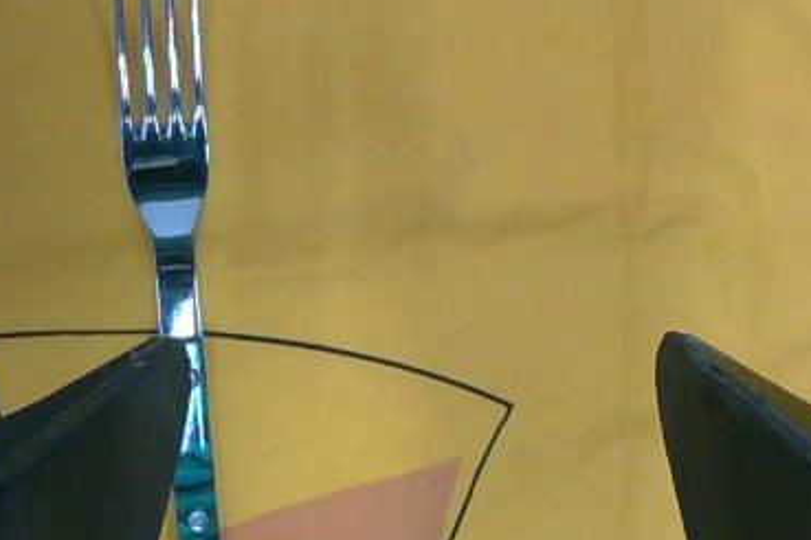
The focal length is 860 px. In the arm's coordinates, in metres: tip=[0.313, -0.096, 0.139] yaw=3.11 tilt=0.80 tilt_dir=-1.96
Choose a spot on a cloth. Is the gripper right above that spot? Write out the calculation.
Cloth: pixel (625, 31)
Where the gripper would land: (289, 260)
Error right in the picture: about 0.113 m
Error up in the picture: about 0.071 m
Picture right, in the arm's axes = (cos(yaw), sin(yaw)) = (cos(3.11), sin(3.11)) = (-1.000, 0.032)
Picture up, in the arm's axes = (-sin(yaw), cos(yaw)) = (-0.032, -1.000)
Move = error right * picture right + error up * picture up = 0.113 * (-1.000, 0.032) + 0.071 * (-0.032, -1.000) = (-0.115, -0.067) m
New position = tip + move = (0.313, -0.096) + (-0.115, -0.067) = (0.198, -0.163) m
Distance to move = sqrt((-0.115)^2 + (-0.067)^2) = 0.133 m
Lined up (within 0.02 m)? 0.133 >= 0.02, so no
